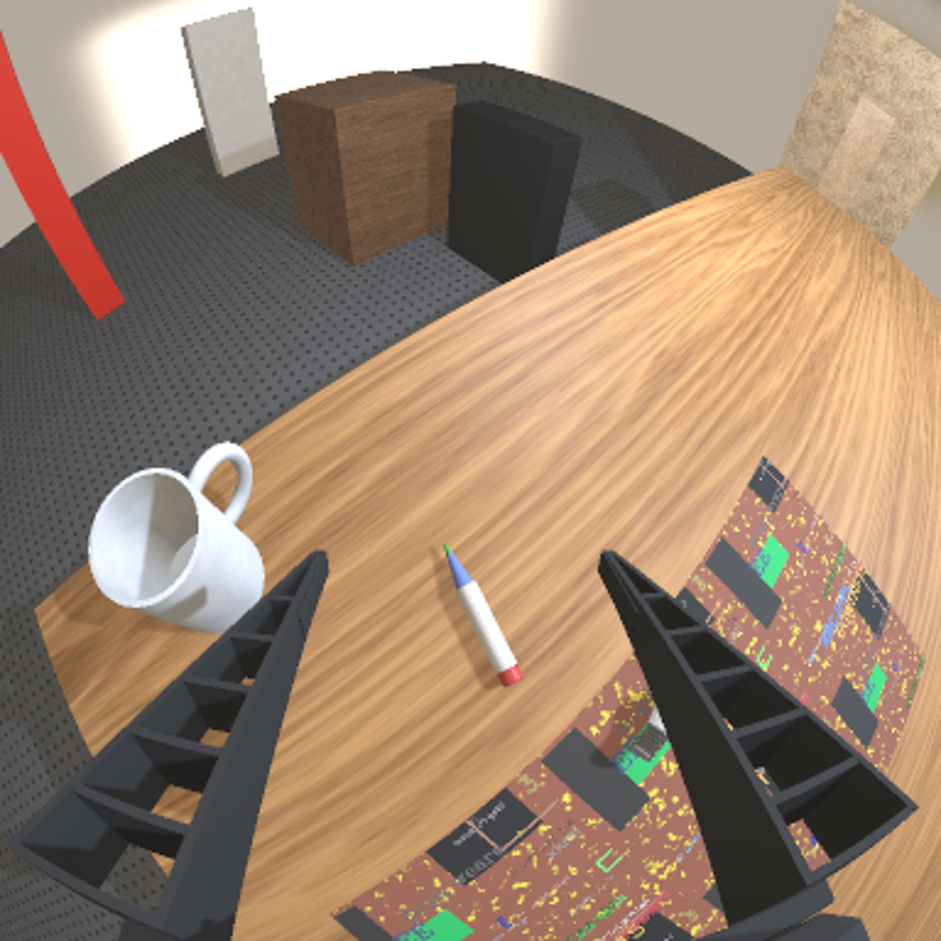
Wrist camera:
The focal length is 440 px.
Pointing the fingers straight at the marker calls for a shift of 1.6 centimeters right and 8.3 centimeters down.
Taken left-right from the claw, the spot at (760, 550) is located 23.0 centimeters right.
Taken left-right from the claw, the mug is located 18.0 centimeters left.
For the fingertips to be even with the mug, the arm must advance 8.1 centimeters.
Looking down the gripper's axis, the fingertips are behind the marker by 6.3 centimeters.
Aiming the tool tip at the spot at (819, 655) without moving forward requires 27.8 centimeters right and 13.0 centimeters down.
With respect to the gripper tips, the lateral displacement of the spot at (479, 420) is 2.0 centimeters right.
